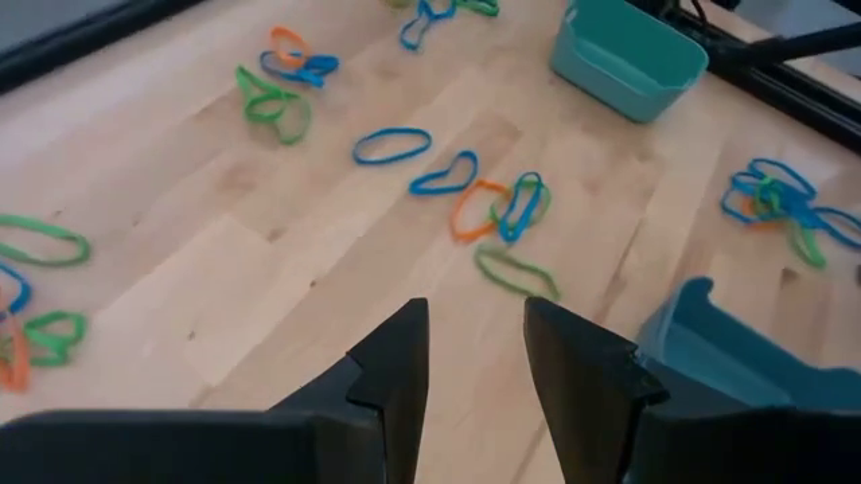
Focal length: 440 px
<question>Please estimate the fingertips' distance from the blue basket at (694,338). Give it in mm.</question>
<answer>321 millimeters</answer>
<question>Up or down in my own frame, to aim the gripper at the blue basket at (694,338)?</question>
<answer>down</answer>
